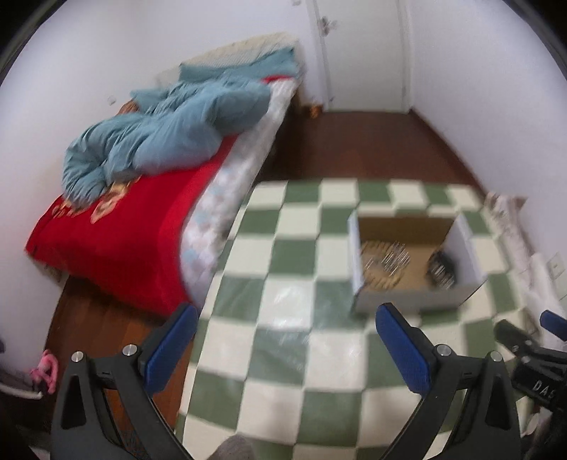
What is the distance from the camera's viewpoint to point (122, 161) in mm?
583

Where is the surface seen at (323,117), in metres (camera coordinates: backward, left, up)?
(-1.906, -0.381, 1.227)

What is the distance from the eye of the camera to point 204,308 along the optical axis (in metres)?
0.32

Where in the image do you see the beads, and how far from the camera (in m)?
(379,269), 0.314 m

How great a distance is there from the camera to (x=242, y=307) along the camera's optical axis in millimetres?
316

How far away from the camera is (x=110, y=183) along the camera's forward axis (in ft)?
2.24

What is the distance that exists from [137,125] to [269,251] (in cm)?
80.5

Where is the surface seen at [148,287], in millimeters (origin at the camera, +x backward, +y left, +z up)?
(-472, 353, -123)

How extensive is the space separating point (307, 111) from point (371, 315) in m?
2.31

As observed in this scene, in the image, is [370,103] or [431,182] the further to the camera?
[370,103]

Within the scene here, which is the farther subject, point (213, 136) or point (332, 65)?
point (332, 65)

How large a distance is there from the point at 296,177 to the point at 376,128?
1.01m

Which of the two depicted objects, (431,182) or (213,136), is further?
(431,182)

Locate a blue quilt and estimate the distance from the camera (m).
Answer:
(170, 142), 0.463 m

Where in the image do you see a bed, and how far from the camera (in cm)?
(117, 241), 41.7 cm

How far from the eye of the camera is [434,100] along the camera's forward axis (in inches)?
48.63

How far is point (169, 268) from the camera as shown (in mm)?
398

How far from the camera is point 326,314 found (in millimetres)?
289

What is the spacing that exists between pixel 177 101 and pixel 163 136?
2.067 ft

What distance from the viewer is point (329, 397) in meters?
0.21
